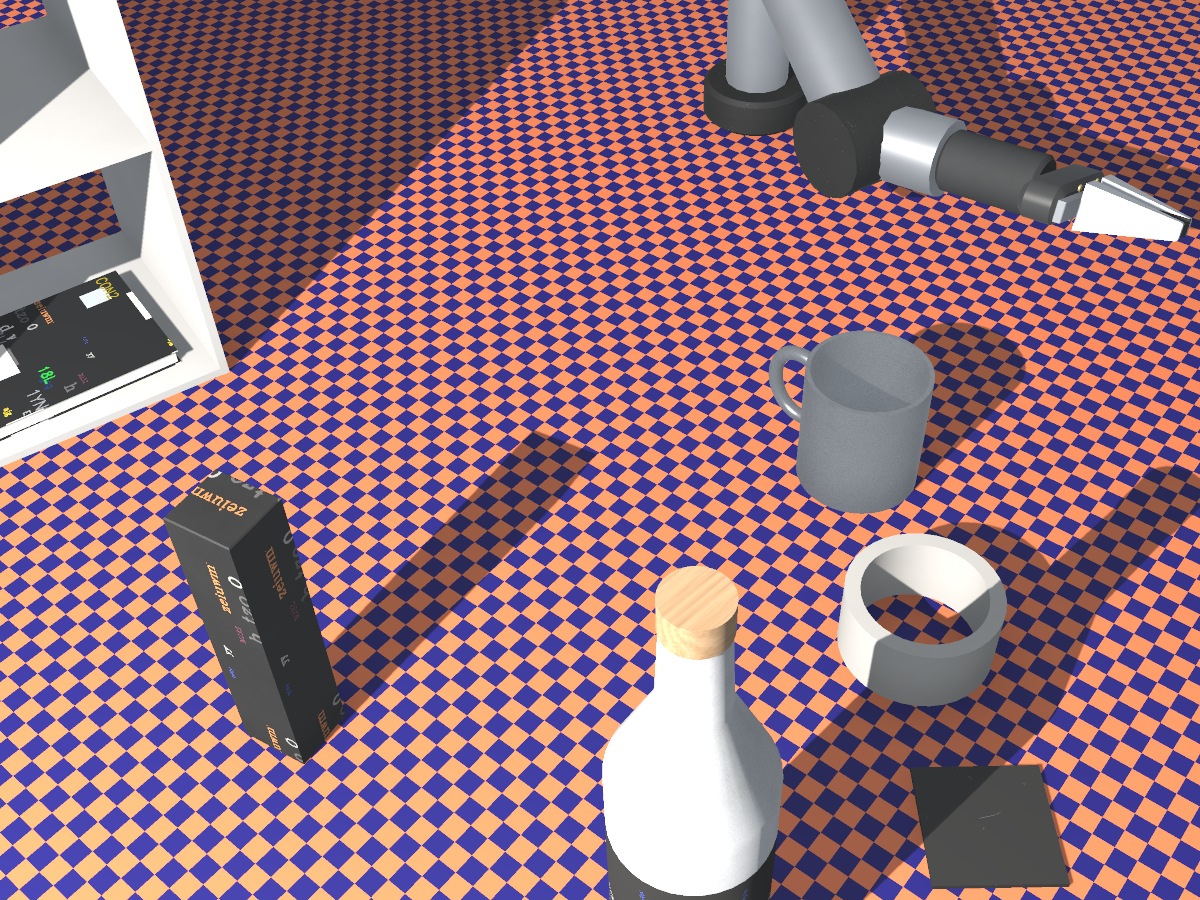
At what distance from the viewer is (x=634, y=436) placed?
976 mm

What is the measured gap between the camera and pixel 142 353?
1.03 m

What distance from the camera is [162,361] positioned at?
3.392ft

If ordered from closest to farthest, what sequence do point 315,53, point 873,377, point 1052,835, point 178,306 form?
point 1052,835 < point 873,377 < point 178,306 < point 315,53

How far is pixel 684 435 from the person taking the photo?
3.200 ft

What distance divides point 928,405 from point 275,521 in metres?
0.43

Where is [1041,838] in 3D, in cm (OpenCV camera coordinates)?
(24.2, 21.3, 73.8)

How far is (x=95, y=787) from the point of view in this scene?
785mm

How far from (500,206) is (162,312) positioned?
0.990 ft

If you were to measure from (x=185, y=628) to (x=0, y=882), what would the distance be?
185 mm

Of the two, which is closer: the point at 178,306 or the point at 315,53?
the point at 178,306

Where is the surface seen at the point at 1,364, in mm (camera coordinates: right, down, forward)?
(-457, -65, 1030)

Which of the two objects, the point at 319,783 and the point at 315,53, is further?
the point at 315,53

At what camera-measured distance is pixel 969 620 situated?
0.84m

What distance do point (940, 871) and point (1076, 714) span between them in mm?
140

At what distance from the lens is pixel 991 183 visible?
957 millimetres

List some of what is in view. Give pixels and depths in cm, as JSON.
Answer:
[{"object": "bottle", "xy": [692, 762], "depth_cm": 52.4}]

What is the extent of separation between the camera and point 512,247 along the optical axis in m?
1.14
